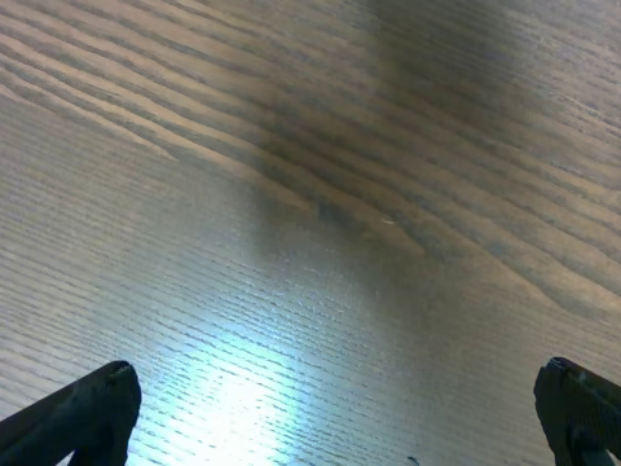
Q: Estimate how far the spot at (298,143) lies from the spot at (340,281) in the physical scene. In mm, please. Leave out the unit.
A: 75
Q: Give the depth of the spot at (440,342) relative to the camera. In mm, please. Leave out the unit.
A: 214
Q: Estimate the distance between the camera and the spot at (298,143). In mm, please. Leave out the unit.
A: 218
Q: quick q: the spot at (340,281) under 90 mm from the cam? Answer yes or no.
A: no
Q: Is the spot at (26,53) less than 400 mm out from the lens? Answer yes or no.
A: yes
